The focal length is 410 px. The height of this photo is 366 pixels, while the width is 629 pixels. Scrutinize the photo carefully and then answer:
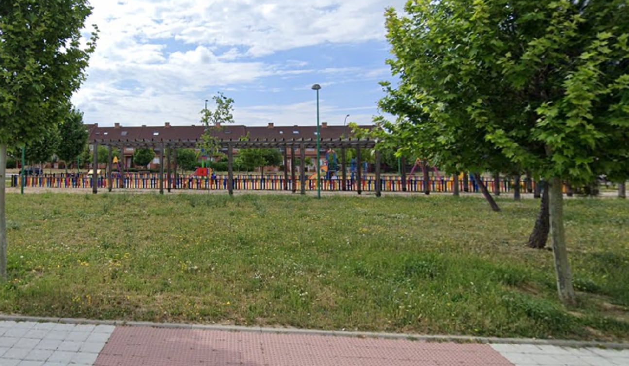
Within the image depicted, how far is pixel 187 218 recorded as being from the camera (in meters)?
12.5

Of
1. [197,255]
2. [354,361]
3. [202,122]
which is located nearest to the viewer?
[354,361]

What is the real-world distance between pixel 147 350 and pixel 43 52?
4.17 m

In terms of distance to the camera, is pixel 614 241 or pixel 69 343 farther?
pixel 614 241

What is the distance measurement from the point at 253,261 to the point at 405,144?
3.43 metres

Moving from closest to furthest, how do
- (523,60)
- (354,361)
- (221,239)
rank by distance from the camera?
(354,361), (523,60), (221,239)

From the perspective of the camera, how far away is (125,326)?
4746 millimetres

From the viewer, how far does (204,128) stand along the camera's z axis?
1234 inches

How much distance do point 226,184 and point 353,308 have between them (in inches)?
1059

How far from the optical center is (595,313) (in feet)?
19.3

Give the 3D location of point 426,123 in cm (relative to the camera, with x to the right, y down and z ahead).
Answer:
(162, -89, 614)

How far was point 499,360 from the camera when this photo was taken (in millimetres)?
4463

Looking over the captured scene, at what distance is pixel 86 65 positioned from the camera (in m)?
5.81

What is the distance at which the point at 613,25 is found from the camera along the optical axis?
201 inches

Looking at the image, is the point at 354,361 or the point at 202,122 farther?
the point at 202,122

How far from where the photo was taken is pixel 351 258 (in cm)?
792

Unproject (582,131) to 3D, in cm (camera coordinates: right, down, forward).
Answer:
(294, -60, 480)

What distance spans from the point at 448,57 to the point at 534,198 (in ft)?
62.0

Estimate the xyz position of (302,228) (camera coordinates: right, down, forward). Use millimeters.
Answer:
(-379, 1178, 11154)

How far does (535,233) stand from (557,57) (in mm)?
6258

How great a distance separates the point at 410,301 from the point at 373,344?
1321 mm

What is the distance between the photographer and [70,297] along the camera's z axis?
5383 millimetres

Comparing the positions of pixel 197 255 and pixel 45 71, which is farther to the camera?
pixel 197 255
